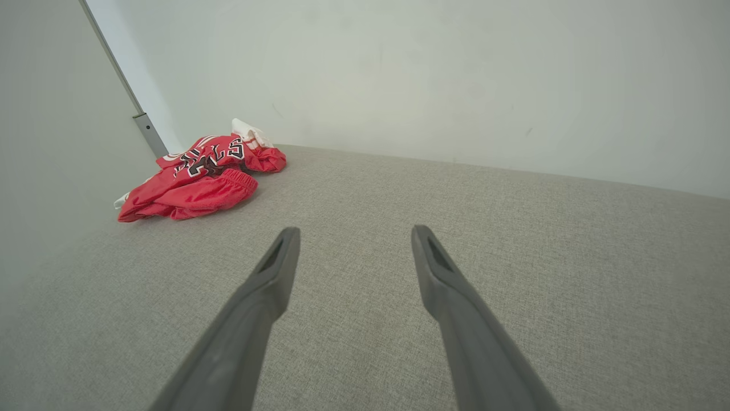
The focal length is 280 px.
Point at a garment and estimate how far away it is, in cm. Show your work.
Position in the image: (201, 184)
Endpoints: (120, 221), (270, 143)
Size in pixels = sqrt((270 - 120)^2 + (221 - 143)^2) = 169 px
Physical size: about 22.9 cm
Distance from the camera = focal length * physical size / size in pixels = 280 * 22.9 / 169 = 37.9 cm
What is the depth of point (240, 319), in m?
0.069
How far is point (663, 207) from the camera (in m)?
0.261
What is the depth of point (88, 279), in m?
0.301
